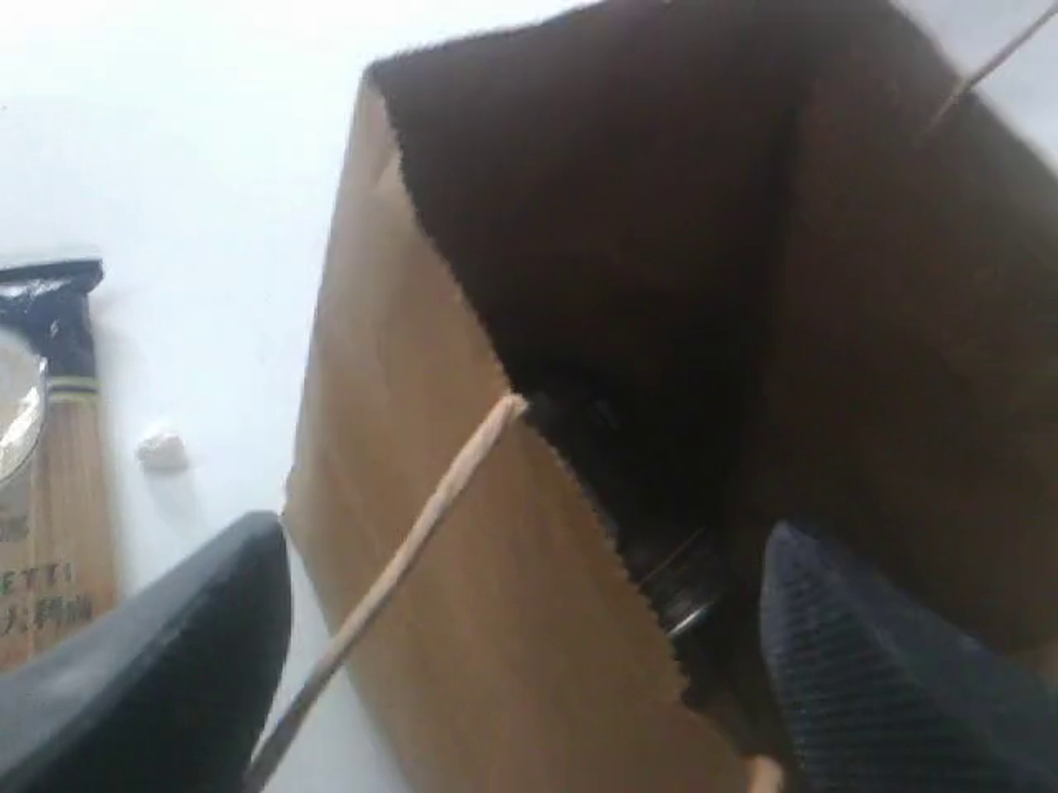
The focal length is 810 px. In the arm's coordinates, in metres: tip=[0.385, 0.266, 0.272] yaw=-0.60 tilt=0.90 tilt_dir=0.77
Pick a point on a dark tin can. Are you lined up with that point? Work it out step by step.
Dark tin can: at (686, 585)
Spot straight below the gripper: (349, 742)
Error right in the image ≈ 0.016 m
Error up in the image ≈ -0.005 m (measured parallel to the ground, though from here the point appears above the landing spot)
Image right, in the arm's axes = (cos(yaw), sin(yaw)) = (cos(-0.60), sin(-0.60)) = (0.825, -0.565)
Image up, in the arm's axes = (-sin(yaw), cos(yaw)) = (0.565, 0.825)
Move = error right * image right + error up * image up = 0.016 * (0.825, -0.565) + (-0.005) * (0.565, 0.825) = (0.010, -0.013) m
Target = tip + move = (0.385, 0.266) + (0.010, -0.013) = (0.395, 0.253) m
Distance to move = sqrt(0.010^2 + (-0.013)^2) = 0.016 m
Lined up (within 0.02 m)? 0.016 < 0.02, so yes
